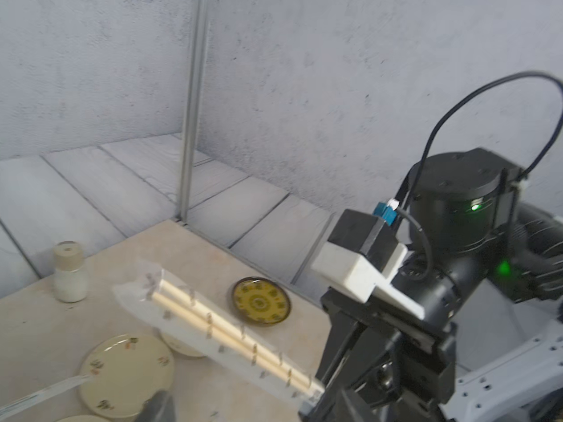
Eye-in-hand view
Looking at the image, the yellow plate seen at (258, 298) is positioned relative to the cream plate seen at (131, 363) in this vertical direction: up.
Left/right direction to push the yellow plate seen at (258, 298) to the cream plate seen at (131, 363): left.
